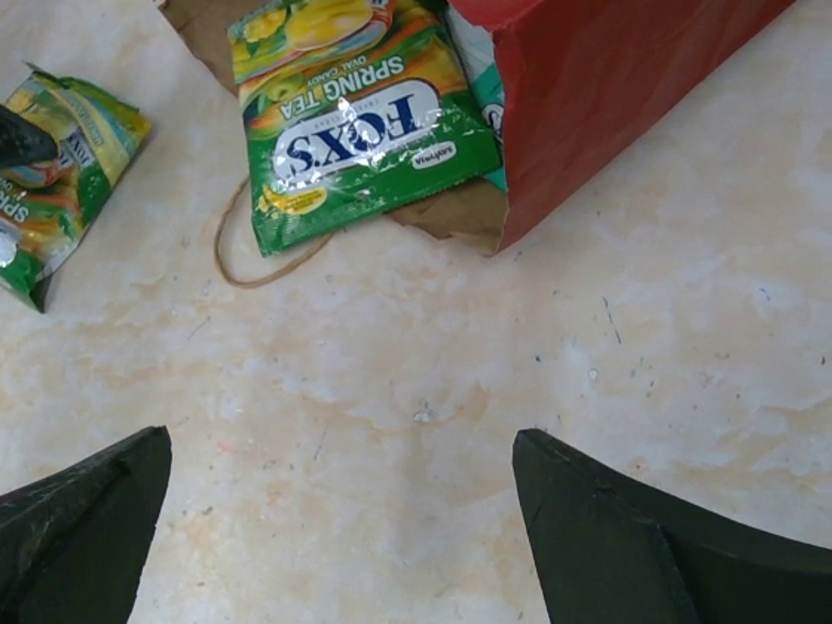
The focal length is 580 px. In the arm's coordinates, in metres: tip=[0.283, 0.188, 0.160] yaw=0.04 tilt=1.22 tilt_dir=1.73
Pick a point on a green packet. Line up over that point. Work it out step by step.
Green packet: pixel (364, 125)
Where the gripper would land: (438, 496)
Gap right in the image: about -0.023 m
Gap up in the image: about 0.191 m
Image right, in the arm's axes = (cos(yaw), sin(yaw)) = (cos(0.04), sin(0.04)) = (0.999, 0.040)
Image up, in the arm's axes = (-sin(yaw), cos(yaw)) = (-0.040, 0.999)
Move = gap right * image right + gap up * image up = -0.023 * (0.999, 0.040) + 0.191 * (-0.040, 0.999) = (-0.031, 0.190) m
Goal = tip + move = (0.283, 0.188) + (-0.031, 0.190) = (0.252, 0.378) m
Distance to move = sqrt((-0.031)^2 + 0.190^2) = 0.193 m
Lined up before moving (within 0.02 m)? 0.193 >= 0.02, so no
